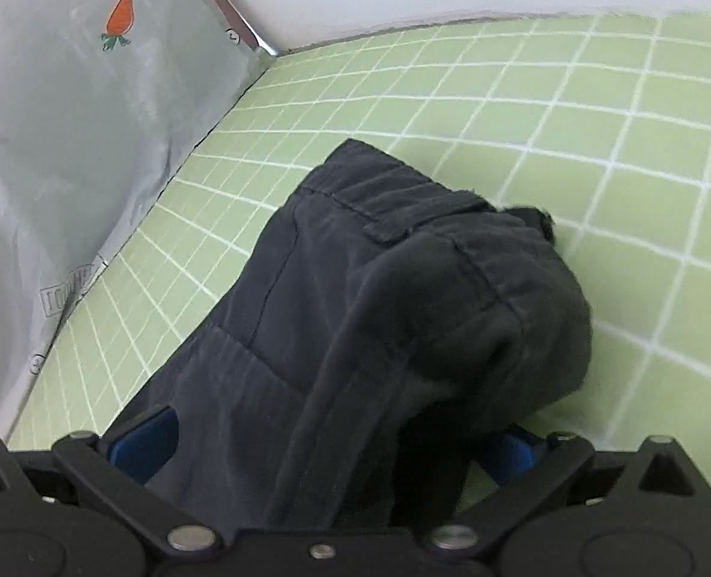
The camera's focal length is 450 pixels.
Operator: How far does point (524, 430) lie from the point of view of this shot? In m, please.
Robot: roughly 0.096 metres
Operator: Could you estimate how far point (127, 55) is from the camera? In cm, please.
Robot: roughly 41.8 centimetres
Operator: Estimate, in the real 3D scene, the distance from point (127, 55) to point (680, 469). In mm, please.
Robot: roughly 571 millimetres
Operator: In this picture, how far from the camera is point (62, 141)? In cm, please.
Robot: roughly 41.5 centimetres
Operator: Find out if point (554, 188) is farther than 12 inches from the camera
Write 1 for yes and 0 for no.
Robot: 0
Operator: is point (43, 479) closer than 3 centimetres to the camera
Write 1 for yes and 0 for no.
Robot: 0
